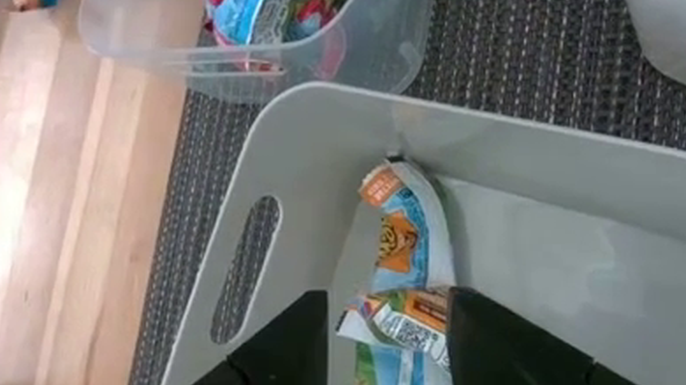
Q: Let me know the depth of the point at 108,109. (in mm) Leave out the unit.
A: 359
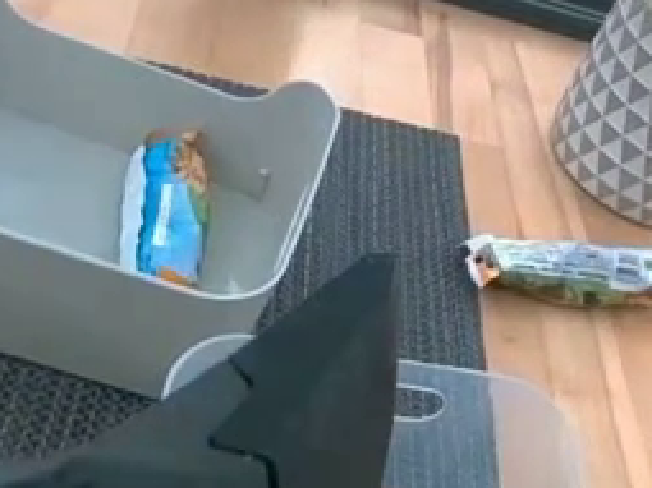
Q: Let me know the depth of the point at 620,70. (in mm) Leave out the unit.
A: 468
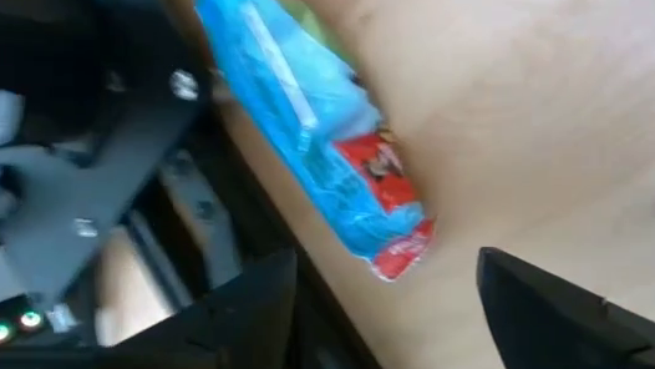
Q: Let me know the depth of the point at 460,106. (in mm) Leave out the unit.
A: 135
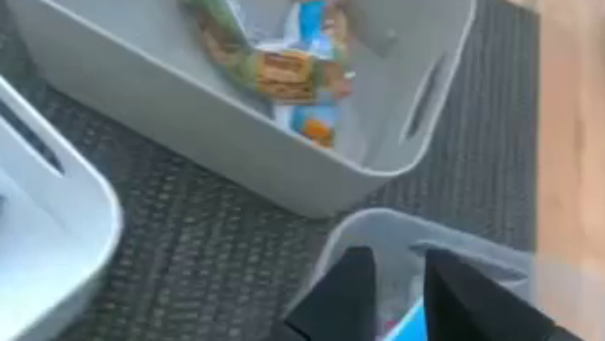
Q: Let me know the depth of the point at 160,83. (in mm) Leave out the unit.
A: 237
